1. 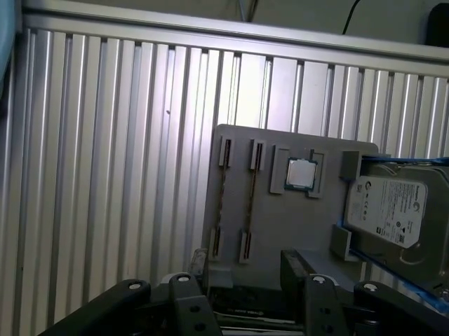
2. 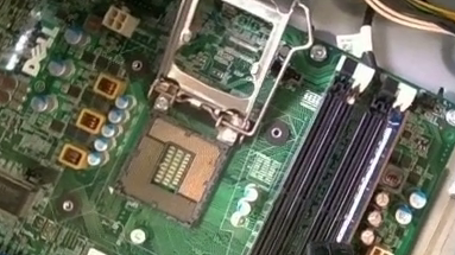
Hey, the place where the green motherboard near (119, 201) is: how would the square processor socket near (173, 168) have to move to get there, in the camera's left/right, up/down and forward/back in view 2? Left 0.026m, down 0.015m, forward 0.000m.
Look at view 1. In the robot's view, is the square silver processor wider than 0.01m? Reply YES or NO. YES.
